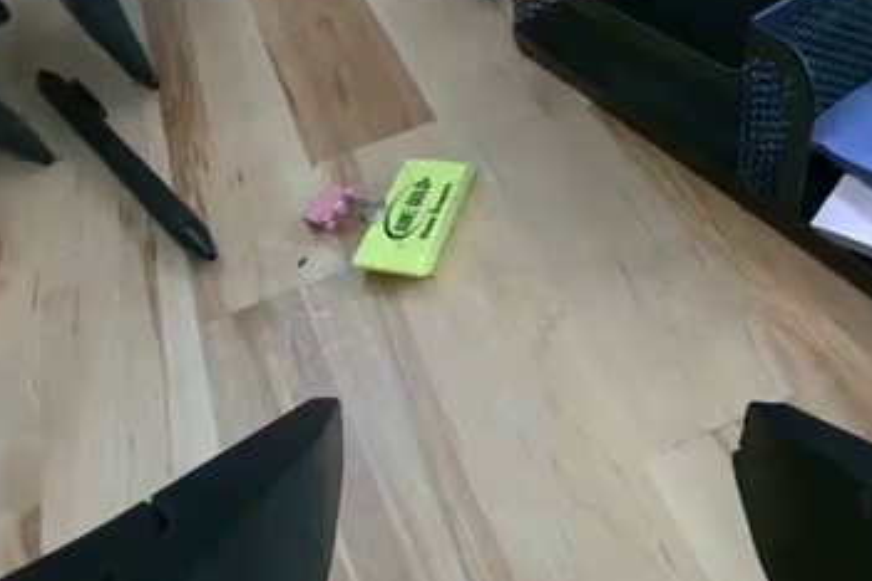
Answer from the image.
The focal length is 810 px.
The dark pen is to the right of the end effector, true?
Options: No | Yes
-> No
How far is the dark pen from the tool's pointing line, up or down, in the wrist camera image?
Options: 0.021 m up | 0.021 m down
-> 0.021 m up
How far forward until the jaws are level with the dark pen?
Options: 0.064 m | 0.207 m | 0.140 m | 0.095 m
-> 0.207 m
